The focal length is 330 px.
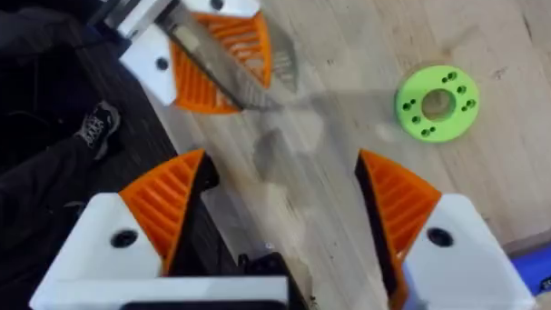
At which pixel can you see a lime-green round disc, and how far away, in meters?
(437,105), 0.398 meters

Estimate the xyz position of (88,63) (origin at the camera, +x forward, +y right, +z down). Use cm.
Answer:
(136.3, -77.1, -37.9)

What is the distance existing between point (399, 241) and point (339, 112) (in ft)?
1.033

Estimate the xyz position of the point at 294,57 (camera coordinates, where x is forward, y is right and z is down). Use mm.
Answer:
(415, 24, -122)

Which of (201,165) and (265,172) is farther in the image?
(265,172)

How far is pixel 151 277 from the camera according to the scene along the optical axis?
102 millimetres

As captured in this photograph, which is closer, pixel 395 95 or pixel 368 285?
pixel 395 95

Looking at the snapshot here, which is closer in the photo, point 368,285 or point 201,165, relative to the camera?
point 201,165

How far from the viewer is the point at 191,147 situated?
1.524ft

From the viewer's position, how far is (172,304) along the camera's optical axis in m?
0.091

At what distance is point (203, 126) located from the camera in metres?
0.456

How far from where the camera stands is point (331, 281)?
1.554 ft

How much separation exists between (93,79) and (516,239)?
58.65 inches

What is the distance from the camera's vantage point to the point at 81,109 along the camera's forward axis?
1412mm

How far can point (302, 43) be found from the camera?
0.410 m

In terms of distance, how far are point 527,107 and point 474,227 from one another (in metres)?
0.356

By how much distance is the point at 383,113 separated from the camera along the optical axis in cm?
41.2

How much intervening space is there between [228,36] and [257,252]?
322 mm
